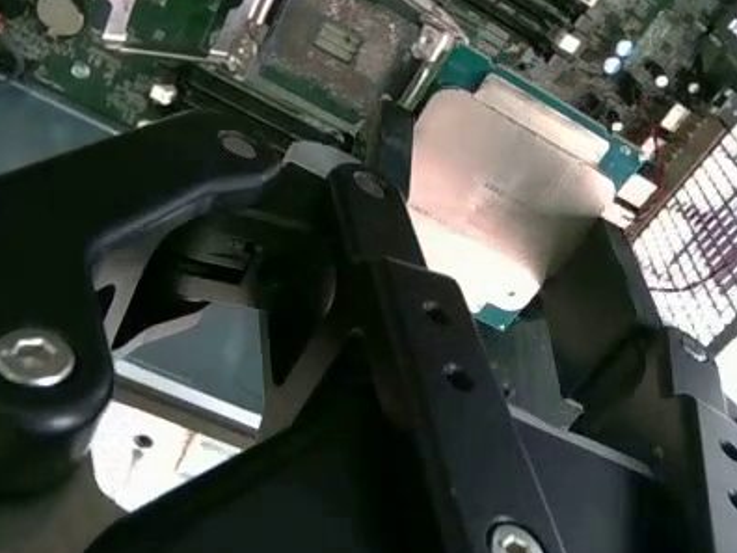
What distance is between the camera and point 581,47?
0.33 metres

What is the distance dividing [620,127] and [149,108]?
0.22m

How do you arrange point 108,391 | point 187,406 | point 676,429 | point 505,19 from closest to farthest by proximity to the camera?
point 108,391 < point 676,429 < point 187,406 < point 505,19

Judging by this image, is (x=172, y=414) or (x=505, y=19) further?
(x=505, y=19)

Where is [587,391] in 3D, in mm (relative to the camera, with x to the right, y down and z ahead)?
(39, 21, 130)

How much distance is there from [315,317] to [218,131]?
30mm

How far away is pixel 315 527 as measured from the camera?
0.212ft

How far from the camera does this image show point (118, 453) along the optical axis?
1.573 ft

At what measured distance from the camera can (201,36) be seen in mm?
342

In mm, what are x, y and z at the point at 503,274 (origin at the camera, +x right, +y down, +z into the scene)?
(29, 0, 157)

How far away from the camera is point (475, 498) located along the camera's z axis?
0.07 meters

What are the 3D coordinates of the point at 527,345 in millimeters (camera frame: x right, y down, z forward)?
(76, 33, 349)

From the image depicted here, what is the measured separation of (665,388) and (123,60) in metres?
0.32

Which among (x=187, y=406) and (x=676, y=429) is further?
(x=187, y=406)

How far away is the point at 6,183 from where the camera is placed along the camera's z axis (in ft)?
0.27

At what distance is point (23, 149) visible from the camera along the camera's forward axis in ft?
1.06

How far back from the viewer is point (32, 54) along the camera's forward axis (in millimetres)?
355

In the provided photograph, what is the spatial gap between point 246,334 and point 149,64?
140mm

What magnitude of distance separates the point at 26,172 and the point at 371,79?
274mm

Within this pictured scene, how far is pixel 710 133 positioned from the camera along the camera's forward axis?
31.5 centimetres

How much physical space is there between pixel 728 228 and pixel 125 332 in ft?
0.81

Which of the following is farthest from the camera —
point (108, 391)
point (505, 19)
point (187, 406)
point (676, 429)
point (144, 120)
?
point (144, 120)

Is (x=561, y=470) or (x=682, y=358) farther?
(x=682, y=358)
